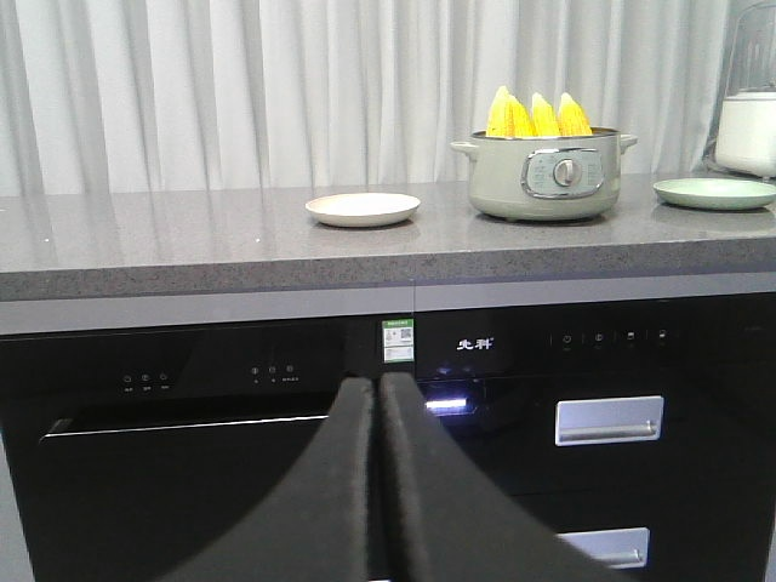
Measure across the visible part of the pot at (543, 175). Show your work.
Actual span ≈ 22.7 cm
Opposite edges: (469, 178), (619, 172)
Span in pixels = sqrt((619 - 469)^2 + (178 - 172)^2) = 150 px
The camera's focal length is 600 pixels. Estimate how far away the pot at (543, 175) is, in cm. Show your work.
Depth = focal length * actual span / span in pixels = 600 * 22.7 / 150 = 90.8 cm
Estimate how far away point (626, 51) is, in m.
1.368
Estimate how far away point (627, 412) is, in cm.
89.7
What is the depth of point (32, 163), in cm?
139.0
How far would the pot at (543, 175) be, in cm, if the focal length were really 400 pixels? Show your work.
Depth = focal length * actual span / span in pixels = 400 * 22.7 / 150 = 60.5 cm
